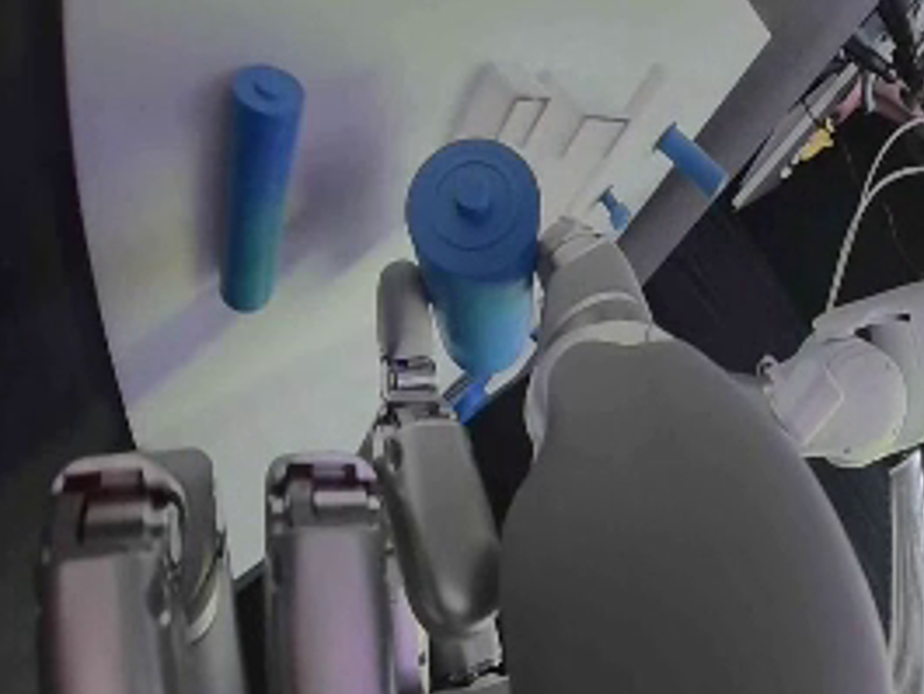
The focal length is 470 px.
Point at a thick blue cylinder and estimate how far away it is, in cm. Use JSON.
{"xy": [263, 130], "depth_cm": 7.4}
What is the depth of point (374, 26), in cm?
8.9
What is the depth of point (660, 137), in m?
0.249
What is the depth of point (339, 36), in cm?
8.5
